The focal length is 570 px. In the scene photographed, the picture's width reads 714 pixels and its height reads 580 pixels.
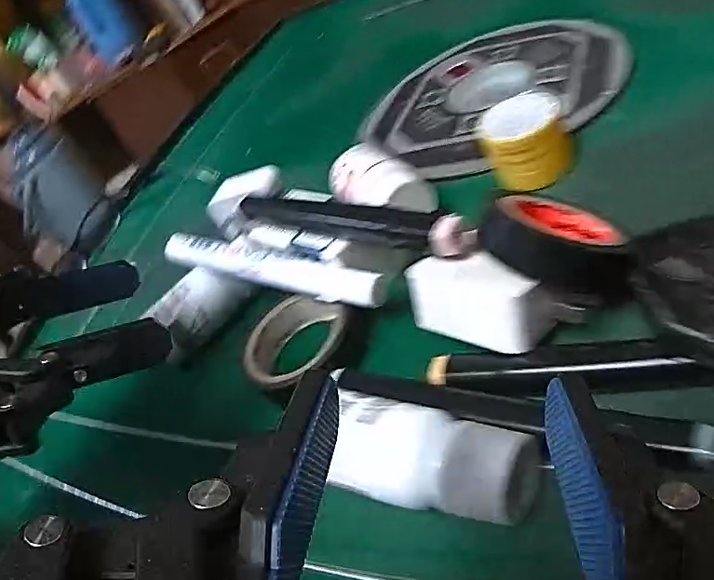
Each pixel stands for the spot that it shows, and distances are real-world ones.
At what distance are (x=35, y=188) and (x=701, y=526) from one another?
1334 millimetres

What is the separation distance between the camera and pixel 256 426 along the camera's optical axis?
0.254 meters

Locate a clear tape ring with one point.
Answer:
(298, 341)

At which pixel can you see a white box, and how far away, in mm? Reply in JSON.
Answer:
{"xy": [478, 299], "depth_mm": 196}

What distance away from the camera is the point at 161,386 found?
1.019 ft

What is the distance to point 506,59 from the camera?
14.99 inches

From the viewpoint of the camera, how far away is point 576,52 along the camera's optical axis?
0.344m

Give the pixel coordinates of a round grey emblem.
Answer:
[502,87]

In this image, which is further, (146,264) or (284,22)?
(284,22)

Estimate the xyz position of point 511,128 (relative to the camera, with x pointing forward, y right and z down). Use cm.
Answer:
(26.0, 7.3, -7.8)

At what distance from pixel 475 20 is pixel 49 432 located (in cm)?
47.3

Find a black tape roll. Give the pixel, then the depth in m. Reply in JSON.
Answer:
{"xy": [558, 237], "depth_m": 0.180}

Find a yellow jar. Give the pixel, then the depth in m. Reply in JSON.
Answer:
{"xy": [525, 139], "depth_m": 0.253}

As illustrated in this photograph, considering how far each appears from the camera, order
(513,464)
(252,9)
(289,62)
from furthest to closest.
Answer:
(252,9), (289,62), (513,464)

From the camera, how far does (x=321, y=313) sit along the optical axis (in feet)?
0.909

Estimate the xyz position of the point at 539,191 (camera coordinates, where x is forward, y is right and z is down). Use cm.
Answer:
(26.7, 8.8, -4.8)

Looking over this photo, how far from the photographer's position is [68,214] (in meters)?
1.172

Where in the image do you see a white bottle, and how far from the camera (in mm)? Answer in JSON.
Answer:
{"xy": [436, 461], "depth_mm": 164}

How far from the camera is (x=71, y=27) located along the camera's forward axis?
1.823 m

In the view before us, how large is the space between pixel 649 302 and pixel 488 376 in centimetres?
6.2

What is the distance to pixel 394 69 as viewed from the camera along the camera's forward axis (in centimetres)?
46.3

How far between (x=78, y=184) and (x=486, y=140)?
3.793ft

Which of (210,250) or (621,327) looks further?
(210,250)
